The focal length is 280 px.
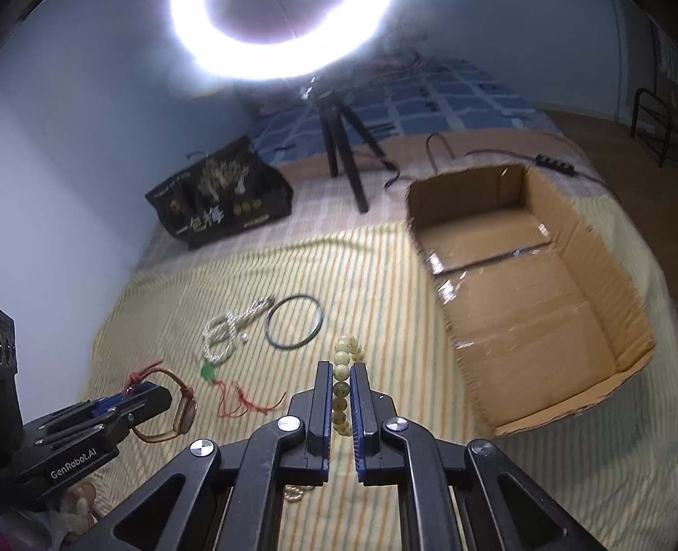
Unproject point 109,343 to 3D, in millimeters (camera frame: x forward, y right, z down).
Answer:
(402, -456, 125)

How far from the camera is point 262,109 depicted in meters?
1.002

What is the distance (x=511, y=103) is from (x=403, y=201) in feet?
1.867

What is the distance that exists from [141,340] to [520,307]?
53.4 cm

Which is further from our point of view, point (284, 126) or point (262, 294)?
point (284, 126)

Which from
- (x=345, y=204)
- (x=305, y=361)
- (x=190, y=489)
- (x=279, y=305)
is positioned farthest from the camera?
(x=345, y=204)

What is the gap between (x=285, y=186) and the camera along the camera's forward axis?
45.1cm

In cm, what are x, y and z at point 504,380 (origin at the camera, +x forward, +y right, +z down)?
(19.3, 13.9, 8.5)

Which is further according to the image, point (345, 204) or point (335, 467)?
point (345, 204)

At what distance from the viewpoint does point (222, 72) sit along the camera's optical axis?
25.9 centimetres

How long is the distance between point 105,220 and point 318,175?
0.506 m

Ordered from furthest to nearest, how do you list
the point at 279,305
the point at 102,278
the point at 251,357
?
the point at 102,278, the point at 279,305, the point at 251,357

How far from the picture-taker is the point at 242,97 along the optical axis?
0.945 metres

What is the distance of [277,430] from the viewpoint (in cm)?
7.2

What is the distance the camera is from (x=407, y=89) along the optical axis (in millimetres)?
774

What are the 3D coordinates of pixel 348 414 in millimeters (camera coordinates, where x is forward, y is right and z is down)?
(120, 5, 65)

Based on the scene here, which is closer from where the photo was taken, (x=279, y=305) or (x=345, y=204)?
(x=279, y=305)

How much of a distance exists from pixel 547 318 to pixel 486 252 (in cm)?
9.9

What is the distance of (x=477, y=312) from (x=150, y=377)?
432 mm

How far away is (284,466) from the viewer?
0.061 m

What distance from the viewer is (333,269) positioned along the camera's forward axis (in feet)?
1.103

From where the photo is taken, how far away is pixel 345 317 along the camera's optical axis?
0.290 metres

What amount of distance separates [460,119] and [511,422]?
624 mm
